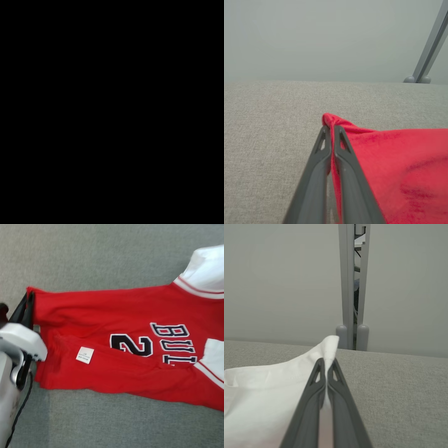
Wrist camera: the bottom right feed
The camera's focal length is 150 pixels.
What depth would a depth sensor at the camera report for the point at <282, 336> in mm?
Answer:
617 mm
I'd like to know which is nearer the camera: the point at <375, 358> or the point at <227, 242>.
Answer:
The point at <375, 358>
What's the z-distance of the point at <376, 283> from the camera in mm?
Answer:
446 mm
